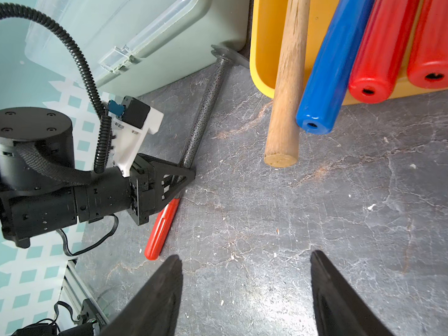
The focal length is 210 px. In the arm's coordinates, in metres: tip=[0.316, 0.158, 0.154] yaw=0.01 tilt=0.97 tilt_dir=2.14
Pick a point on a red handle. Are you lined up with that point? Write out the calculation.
Red handle: at (163, 224)
Where the gripper would land if it went straight down: (334, 247)
Offset right in the image ~ -0.272 m
Offset up in the image ~ 0.018 m
Image right, in the arm's axes = (cos(yaw), sin(yaw)) = (cos(0.01), sin(0.01)) = (1.000, 0.010)
Image up, in the arm's axes = (-sin(yaw), cos(yaw)) = (-0.010, 1.000)
Move = offset right * image right + offset up * image up = -0.272 * (1.000, 0.010) + 0.018 * (-0.010, 1.000) = (-0.272, 0.015) m
New position = tip + move = (0.316, 0.158) + (-0.272, 0.015) = (0.044, 0.173) m
Distance to move = sqrt((-0.272)**2 + 0.015**2) = 0.272 m
Lined up (within 0.02 m)? 0.272 >= 0.02, so no
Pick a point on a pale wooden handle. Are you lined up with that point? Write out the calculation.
Pale wooden handle: at (283, 134)
Where the gripper would land if it went straight down: (334, 247)
Offset right in the image ~ 0.004 m
Offset up in the image ~ 0.075 m
Image right, in the arm's axes = (cos(yaw), sin(yaw)) = (cos(0.01), sin(0.01)) = (1.000, 0.010)
Image up, in the arm's axes = (-sin(yaw), cos(yaw)) = (-0.010, 1.000)
Move = offset right * image right + offset up * image up = 0.004 * (1.000, 0.010) + 0.075 * (-0.010, 1.000) = (0.003, 0.075) m
New position = tip + move = (0.316, 0.158) + (0.003, 0.075) = (0.319, 0.233) m
Distance to move = sqrt(0.003**2 + 0.075**2) = 0.075 m
Lined up (within 0.02 m)? 0.075 >= 0.02, so no
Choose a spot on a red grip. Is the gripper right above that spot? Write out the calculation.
Red grip: at (447, 26)
Where the gripper would land if it went straight down: (334, 247)
Offset right in the image ~ 0.096 m
Offset up in the image ~ 0.110 m
Image right, in the arm's axes = (cos(yaw), sin(yaw)) = (cos(0.01), sin(0.01)) = (1.000, 0.010)
Image up, in the arm's axes = (-sin(yaw), cos(yaw)) = (-0.010, 1.000)
Move = offset right * image right + offset up * image up = 0.096 * (1.000, 0.010) + 0.110 * (-0.010, 1.000) = (0.095, 0.111) m
New position = tip + move = (0.316, 0.158) + (0.095, 0.111) = (0.411, 0.269) m
Distance to move = sqrt(0.095**2 + 0.111**2) = 0.146 m
Lined up (within 0.02 m)? 0.146 >= 0.02, so no
